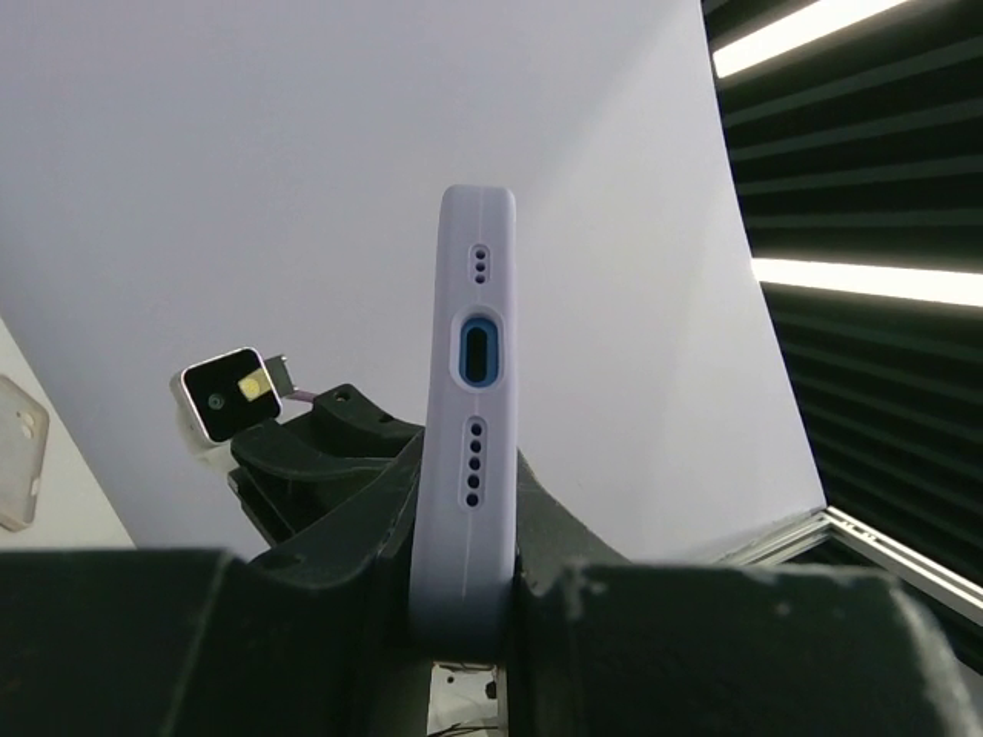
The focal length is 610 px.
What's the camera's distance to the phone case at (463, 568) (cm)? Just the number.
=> 7.8
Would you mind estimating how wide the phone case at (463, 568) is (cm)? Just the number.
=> 1.3
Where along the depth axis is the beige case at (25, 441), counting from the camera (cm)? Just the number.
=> 58.1
